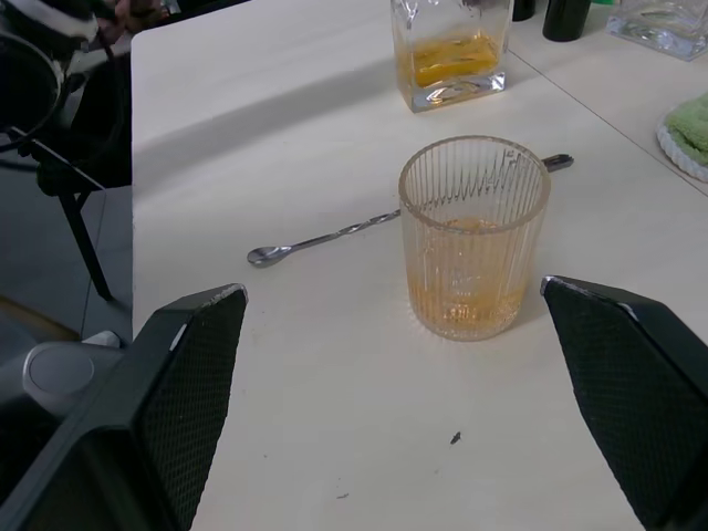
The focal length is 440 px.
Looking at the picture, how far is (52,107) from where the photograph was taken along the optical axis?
12.45 inches

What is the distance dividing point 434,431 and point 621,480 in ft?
0.502

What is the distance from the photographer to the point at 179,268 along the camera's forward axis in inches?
12.38

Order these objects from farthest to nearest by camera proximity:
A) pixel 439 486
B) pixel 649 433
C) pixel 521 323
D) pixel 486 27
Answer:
pixel 486 27 > pixel 521 323 > pixel 439 486 > pixel 649 433

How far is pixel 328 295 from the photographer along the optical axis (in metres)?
0.283

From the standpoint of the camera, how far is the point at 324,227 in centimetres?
32.1

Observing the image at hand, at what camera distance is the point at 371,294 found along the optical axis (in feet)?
0.918

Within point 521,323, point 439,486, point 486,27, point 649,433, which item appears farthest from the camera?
point 486,27

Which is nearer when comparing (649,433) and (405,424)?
(649,433)

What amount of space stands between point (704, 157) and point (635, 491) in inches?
12.56

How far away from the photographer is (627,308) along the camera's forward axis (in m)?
0.074

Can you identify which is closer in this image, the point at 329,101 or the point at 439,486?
the point at 439,486

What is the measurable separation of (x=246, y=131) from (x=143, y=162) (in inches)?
3.93

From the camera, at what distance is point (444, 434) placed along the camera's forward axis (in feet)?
0.723

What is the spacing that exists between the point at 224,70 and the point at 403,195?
37.9 centimetres

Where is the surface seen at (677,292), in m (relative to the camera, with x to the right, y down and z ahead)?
(0.188, 0.017, 0.249)

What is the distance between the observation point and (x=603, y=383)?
0.263 feet

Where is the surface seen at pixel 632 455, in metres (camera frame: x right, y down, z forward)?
(0.047, 0.033, 0.073)

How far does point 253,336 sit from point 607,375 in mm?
221

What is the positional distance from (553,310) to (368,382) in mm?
158

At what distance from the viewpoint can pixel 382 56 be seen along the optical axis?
1.531ft

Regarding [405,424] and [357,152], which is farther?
[357,152]

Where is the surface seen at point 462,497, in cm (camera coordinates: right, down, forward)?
(5.1, 10.9, 20.0)
